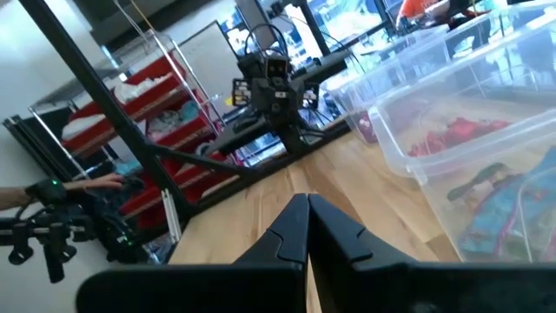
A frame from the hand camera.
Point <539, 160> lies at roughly 175 mm from the camera.
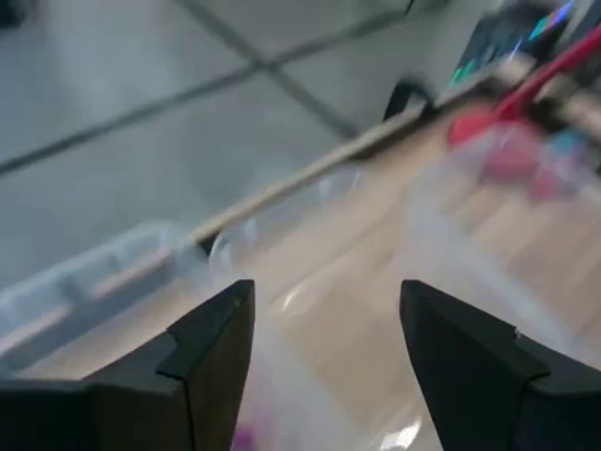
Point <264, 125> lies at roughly 2016 mm from the camera.
